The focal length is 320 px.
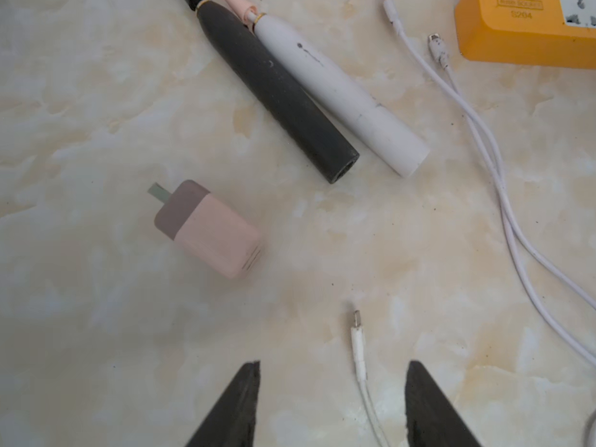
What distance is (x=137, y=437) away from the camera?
0.585 feet

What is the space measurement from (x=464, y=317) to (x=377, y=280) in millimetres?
57

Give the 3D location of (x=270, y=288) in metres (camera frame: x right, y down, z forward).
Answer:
(-0.014, 0.034, 0.191)

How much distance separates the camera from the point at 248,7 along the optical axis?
0.688 feet

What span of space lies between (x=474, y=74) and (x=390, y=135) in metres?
0.100

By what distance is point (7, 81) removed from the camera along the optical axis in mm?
211

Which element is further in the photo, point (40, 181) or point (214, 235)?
point (40, 181)

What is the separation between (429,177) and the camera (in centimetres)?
20.5

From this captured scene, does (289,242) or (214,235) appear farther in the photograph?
(289,242)

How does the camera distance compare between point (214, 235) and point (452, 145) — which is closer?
point (214, 235)

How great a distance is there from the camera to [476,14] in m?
0.200

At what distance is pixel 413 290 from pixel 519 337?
0.231ft

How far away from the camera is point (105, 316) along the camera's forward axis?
7.40 inches

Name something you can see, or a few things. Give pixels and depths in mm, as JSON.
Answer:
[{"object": "orange power strip", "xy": [572, 19], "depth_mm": 198}, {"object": "pink adapter", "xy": [209, 230], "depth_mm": 157}]

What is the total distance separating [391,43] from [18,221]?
25.3cm

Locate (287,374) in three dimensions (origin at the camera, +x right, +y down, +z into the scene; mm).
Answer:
(-4, 76, 184)

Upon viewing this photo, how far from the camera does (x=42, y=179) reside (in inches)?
7.88

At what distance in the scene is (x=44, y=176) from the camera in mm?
201
